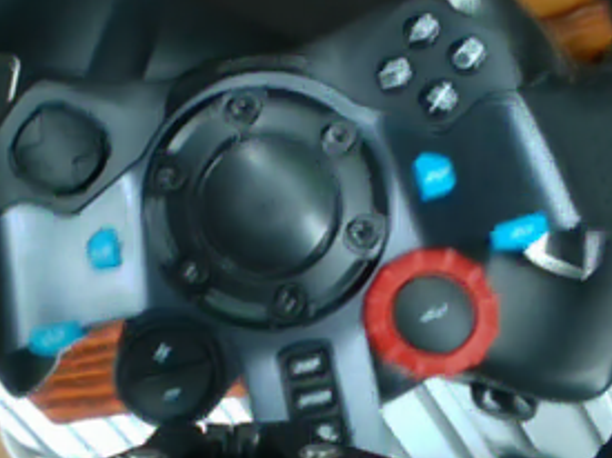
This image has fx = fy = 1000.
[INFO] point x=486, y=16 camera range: 29 centimeters.
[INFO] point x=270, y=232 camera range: 28 centimeters.
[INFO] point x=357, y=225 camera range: 28 centimeters.
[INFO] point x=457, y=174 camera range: 28 centimeters.
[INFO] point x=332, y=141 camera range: 28 centimeters.
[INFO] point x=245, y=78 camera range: 28 centimeters.
